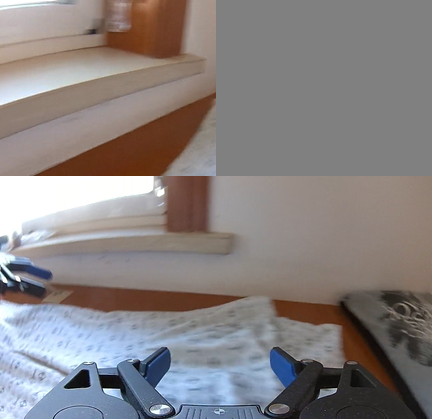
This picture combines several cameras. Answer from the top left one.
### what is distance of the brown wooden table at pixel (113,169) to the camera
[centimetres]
26.0 cm

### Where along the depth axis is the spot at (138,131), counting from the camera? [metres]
0.341 m

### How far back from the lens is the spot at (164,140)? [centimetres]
32.1 cm

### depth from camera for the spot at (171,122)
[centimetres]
37.7 cm

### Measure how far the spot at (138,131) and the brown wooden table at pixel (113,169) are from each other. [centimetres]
9.5 cm

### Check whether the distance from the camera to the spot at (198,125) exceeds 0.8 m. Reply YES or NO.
NO

